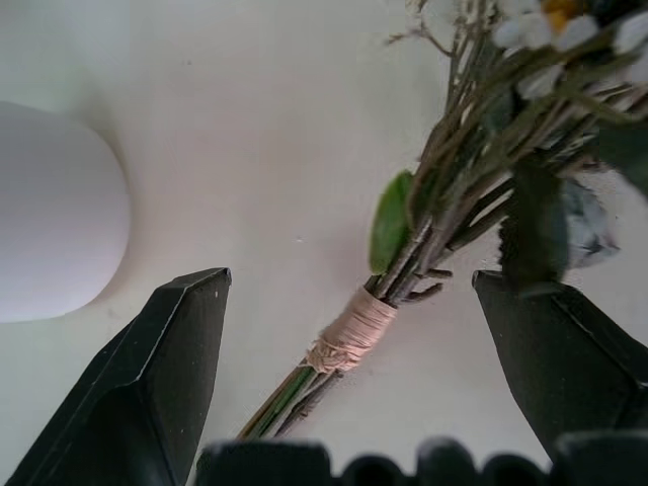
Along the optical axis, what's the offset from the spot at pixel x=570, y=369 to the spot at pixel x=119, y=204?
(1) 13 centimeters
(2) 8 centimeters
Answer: (2)
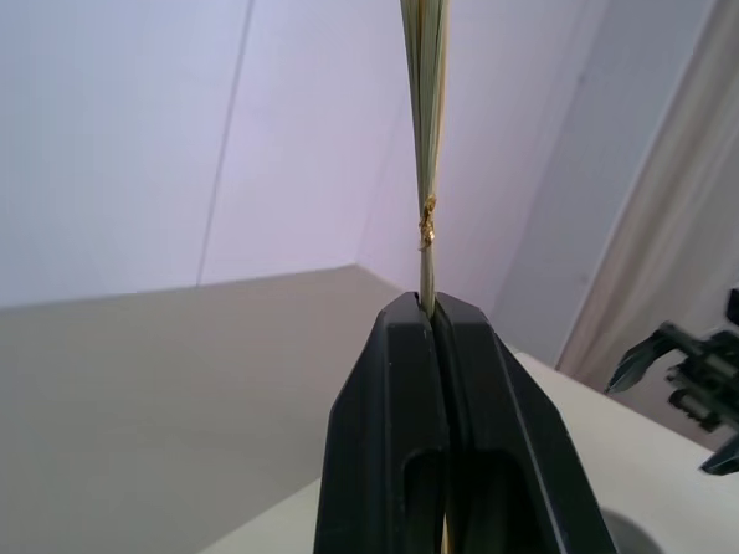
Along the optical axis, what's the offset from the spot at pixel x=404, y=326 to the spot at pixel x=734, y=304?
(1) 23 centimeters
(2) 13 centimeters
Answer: (1)
